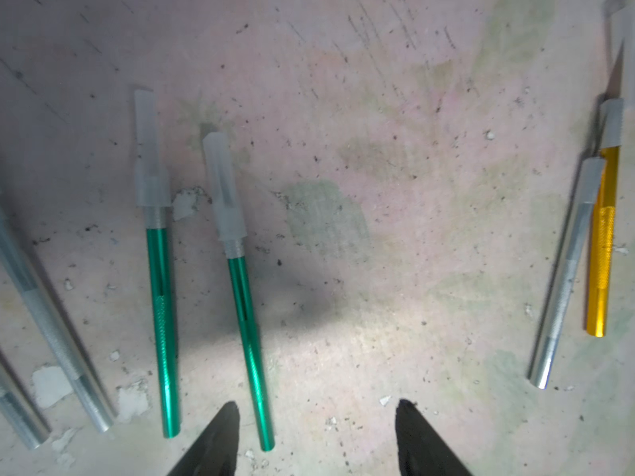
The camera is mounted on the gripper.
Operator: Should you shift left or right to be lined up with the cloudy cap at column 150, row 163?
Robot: Confirmed: left.
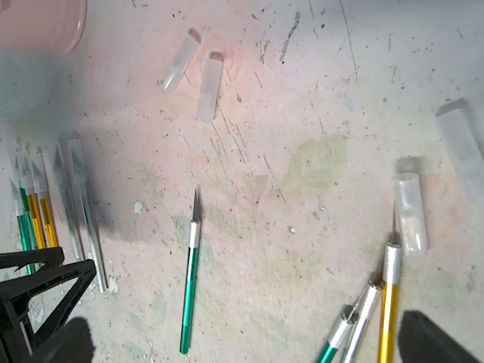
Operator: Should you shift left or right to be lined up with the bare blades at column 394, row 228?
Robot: Confirmed: right.
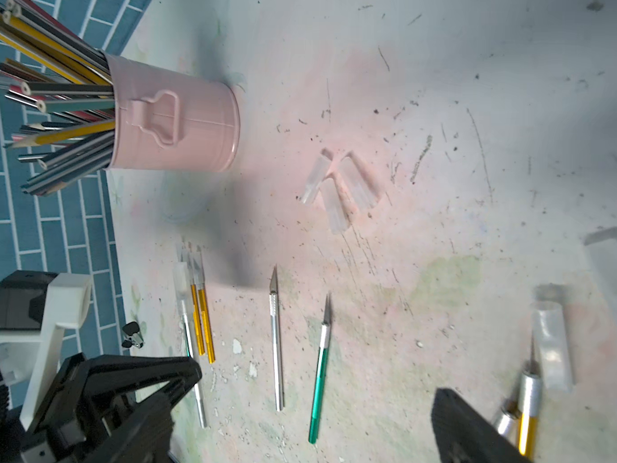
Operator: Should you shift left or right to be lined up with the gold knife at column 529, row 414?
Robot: Confirmed: right.
